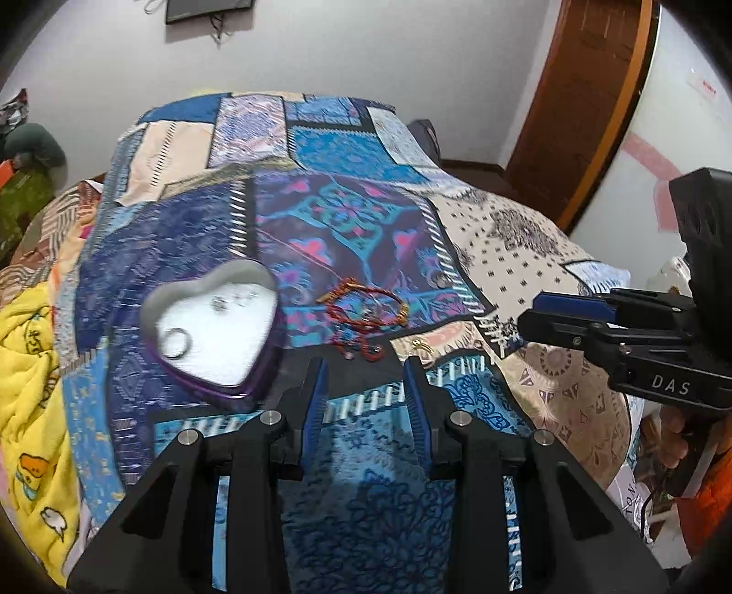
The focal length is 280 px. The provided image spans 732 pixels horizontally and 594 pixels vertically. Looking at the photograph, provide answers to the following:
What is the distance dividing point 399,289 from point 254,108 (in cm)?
61.7

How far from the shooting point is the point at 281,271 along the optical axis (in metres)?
0.226

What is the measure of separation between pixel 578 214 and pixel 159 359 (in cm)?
135.3

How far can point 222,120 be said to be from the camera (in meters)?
0.498

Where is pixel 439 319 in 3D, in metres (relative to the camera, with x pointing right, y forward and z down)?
(0.061, 0.232, 0.021)

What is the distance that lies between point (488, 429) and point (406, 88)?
1697 millimetres

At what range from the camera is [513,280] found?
0.252 metres

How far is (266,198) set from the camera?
0.844ft

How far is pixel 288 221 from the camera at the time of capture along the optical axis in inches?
9.74

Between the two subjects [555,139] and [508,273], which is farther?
[555,139]

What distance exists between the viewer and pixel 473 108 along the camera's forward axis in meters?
1.482

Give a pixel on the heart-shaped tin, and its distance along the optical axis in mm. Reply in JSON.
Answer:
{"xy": [214, 338], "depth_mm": 150}

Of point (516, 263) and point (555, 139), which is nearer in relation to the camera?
point (516, 263)

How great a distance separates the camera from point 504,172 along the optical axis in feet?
6.204

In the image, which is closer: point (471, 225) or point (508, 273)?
point (508, 273)

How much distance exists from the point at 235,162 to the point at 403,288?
1.375 feet

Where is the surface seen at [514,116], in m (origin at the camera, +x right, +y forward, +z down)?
(1.109, 1.601, -1.349)

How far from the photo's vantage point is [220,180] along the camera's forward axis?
27.2 cm
